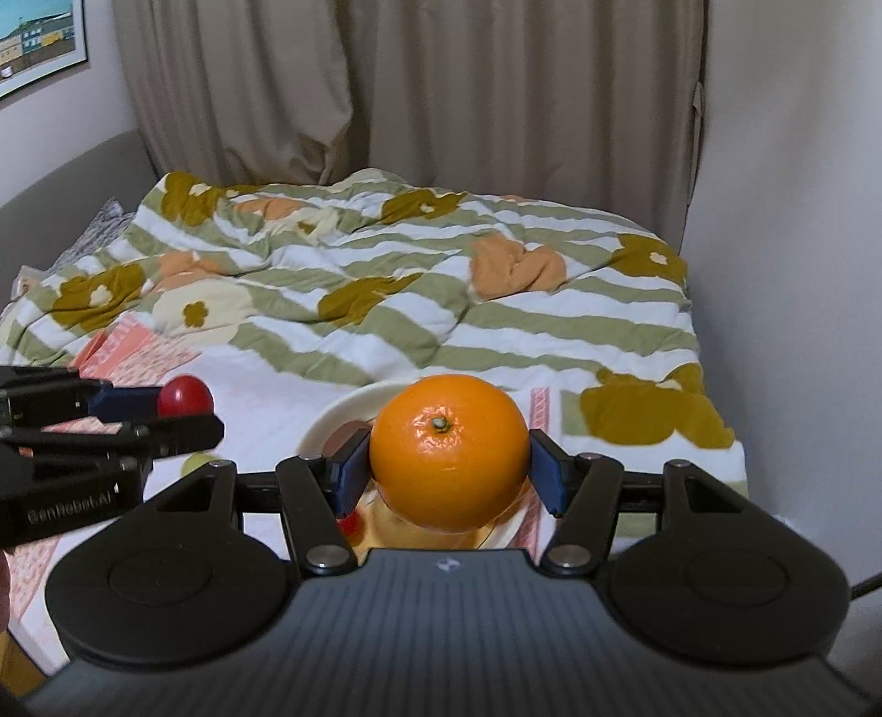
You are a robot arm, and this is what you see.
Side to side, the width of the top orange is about 49 millimetres.
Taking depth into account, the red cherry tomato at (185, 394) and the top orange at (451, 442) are 138 millimetres apart.
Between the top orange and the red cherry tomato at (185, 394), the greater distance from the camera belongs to the red cherry tomato.
